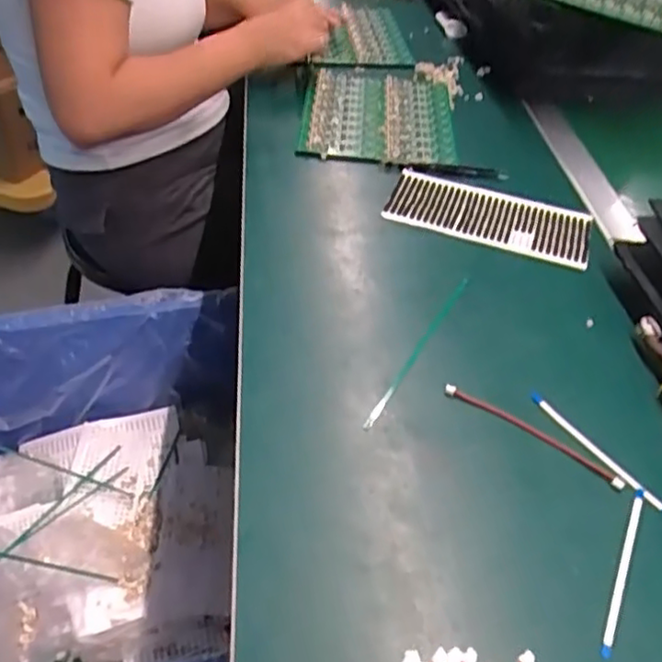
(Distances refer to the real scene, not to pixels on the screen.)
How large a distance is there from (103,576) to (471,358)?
16.89 inches

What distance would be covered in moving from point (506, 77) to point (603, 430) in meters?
0.54

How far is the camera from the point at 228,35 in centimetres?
73.2

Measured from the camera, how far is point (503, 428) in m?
0.46

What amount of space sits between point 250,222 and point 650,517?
16.02 inches

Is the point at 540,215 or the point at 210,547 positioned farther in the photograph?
the point at 210,547

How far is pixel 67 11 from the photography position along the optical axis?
0.61 meters

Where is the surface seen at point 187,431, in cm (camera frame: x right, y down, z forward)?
(-17.6, 12.3, 80.3)

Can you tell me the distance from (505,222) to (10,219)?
3.757ft

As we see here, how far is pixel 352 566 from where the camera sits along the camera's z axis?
14.99 inches

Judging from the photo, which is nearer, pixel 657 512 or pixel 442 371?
pixel 657 512

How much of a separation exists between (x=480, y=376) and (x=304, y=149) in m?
0.33

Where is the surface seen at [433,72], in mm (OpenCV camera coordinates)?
(132, -334, 848)

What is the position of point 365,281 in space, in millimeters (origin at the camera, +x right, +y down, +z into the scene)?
(30, -42, 565)

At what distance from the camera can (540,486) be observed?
431 mm

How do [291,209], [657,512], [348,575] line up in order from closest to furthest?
[348,575]
[657,512]
[291,209]

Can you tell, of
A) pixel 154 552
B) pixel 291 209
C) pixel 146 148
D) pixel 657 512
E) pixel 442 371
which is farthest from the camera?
pixel 146 148

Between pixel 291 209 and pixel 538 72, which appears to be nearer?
pixel 291 209

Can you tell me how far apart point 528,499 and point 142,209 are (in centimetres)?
58.9

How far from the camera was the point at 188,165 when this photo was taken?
836 millimetres

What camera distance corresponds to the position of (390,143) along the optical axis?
70.3 cm

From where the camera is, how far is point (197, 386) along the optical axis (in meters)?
0.80

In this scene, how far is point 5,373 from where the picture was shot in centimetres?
70.9
